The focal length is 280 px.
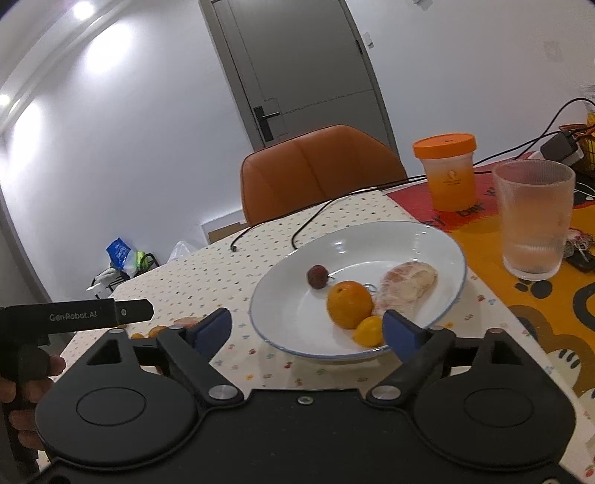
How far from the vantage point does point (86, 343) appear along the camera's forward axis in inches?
14.69

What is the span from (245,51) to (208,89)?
339mm

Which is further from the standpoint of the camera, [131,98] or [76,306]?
[131,98]

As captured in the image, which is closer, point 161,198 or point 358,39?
point 358,39

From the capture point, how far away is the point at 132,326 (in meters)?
0.38

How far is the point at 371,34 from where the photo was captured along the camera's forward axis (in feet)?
4.03

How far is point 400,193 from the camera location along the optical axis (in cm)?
51.6

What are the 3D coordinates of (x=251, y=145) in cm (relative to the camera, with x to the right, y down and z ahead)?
(-34.3, -63.2, 164.0)

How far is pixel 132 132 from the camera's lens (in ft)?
4.99

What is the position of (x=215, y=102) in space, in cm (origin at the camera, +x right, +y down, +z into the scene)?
(-56.8, -90.0, 151.4)

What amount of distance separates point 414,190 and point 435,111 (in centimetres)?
81.2

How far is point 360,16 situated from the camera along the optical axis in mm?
1213

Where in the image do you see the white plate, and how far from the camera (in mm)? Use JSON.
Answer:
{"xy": [439, 238], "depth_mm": 257}

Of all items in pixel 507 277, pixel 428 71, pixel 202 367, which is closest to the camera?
pixel 202 367

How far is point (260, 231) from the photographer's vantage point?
0.57 m

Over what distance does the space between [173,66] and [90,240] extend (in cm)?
149.6

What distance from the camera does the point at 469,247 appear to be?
0.29 meters

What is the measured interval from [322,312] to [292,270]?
0.07 m
